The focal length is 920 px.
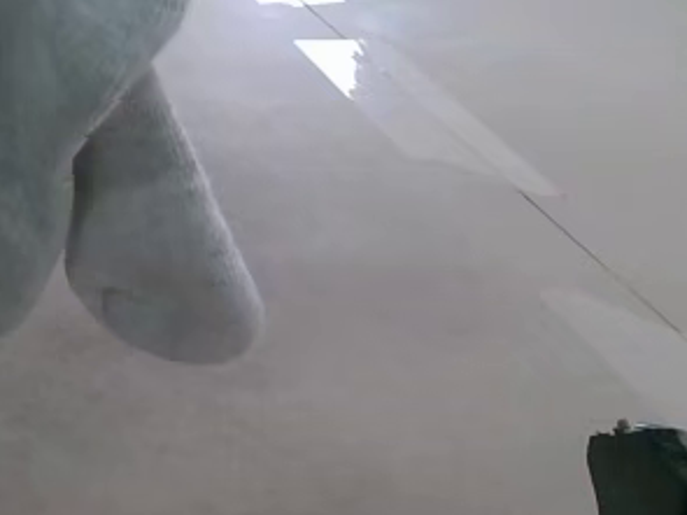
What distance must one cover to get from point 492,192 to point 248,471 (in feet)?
0.70

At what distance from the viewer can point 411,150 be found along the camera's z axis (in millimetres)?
443

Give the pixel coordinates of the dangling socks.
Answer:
(43,80)

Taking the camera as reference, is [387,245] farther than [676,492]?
Yes

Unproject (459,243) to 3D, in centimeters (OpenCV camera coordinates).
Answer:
(4.4, -0.5, 37.4)

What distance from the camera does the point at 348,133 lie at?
1.478 feet

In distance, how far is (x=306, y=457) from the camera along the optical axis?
25.3 centimetres

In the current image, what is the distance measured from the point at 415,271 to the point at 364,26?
285 millimetres

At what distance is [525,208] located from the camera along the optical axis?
40.8 centimetres

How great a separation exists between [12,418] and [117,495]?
4.2 centimetres

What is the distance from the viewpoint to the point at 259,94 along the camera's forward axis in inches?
18.90

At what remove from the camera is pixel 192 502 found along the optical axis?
23.1cm

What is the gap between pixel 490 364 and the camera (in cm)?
30.5

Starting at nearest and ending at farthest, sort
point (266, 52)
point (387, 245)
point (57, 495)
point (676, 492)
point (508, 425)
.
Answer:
point (676, 492), point (57, 495), point (508, 425), point (387, 245), point (266, 52)

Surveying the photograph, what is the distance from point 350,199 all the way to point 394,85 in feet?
0.47

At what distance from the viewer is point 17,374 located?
264 millimetres

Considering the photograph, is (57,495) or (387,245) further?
(387,245)

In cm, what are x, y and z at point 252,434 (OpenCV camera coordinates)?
(-2.6, 5.0, 25.7)
